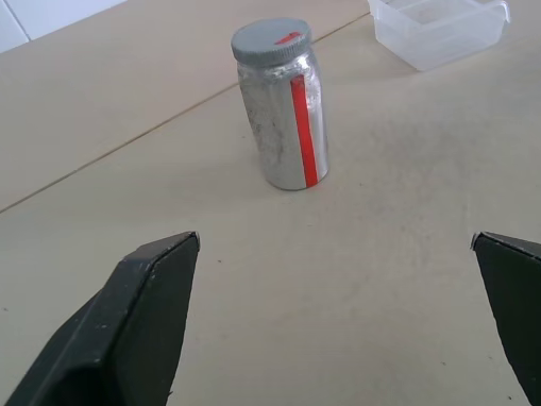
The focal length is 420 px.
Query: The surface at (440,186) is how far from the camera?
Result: The depth is 276 mm.
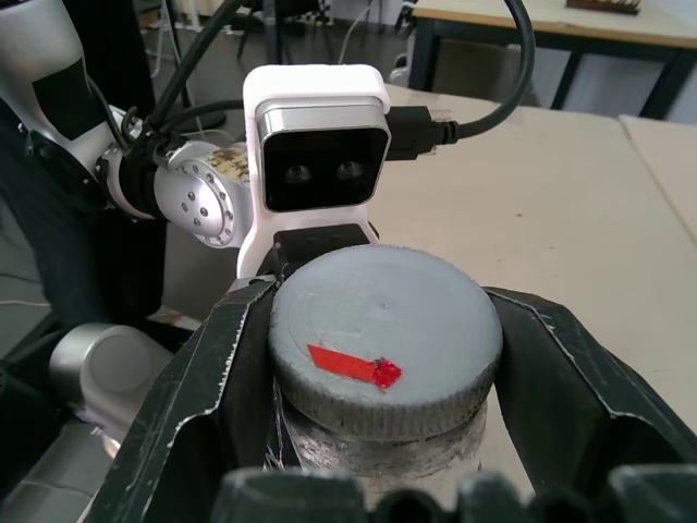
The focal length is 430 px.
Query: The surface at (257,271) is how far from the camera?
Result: The depth is 195 mm.
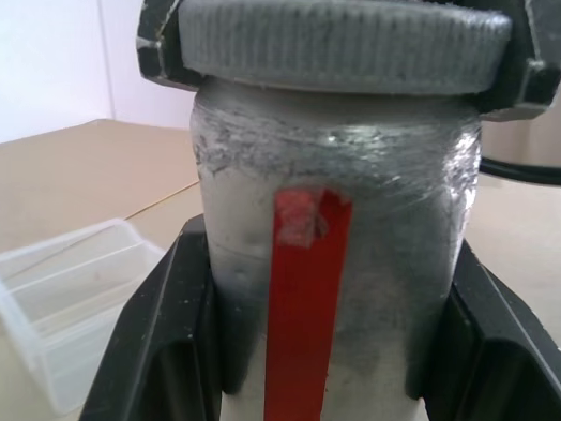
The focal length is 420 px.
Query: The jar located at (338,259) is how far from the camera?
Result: The depth is 58 mm.
